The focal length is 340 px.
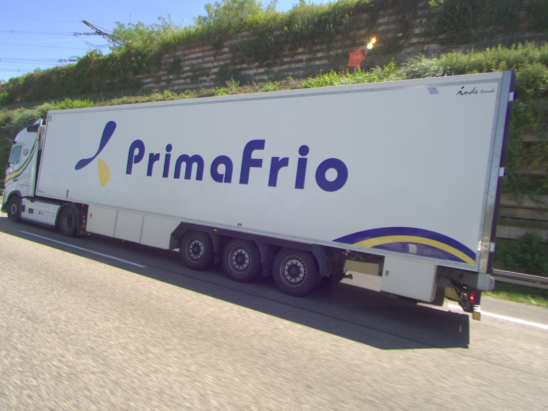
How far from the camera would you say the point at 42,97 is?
45.9 metres

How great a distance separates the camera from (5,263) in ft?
20.0

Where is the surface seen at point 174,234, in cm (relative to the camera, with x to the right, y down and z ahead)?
(-246, 70, 830)

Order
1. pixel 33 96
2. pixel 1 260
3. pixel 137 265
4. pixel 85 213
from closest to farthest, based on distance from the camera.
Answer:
pixel 1 260, pixel 137 265, pixel 85 213, pixel 33 96

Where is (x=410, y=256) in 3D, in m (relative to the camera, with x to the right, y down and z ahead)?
(2.21, 0.80, 5.52)

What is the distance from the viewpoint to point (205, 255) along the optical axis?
8.10m

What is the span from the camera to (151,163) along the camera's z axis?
886 cm

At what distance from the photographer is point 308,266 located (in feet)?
21.9

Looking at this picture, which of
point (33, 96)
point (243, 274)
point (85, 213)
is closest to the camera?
point (243, 274)

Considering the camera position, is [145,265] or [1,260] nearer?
[1,260]

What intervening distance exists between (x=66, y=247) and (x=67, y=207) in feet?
8.64

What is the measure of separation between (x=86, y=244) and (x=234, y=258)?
506 centimetres

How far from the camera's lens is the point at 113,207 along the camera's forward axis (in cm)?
955

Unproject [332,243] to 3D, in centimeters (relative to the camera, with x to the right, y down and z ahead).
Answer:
(107, 67, 620)

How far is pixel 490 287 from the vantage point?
549 cm

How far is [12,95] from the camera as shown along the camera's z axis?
163ft

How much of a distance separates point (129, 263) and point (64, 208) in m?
4.90

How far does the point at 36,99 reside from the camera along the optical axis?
46.2 metres

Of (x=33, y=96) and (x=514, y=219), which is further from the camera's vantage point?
(x=33, y=96)

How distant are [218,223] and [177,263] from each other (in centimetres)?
193

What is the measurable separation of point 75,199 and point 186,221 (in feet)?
16.1

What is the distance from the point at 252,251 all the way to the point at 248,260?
20cm

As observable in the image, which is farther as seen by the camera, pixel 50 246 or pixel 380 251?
pixel 50 246
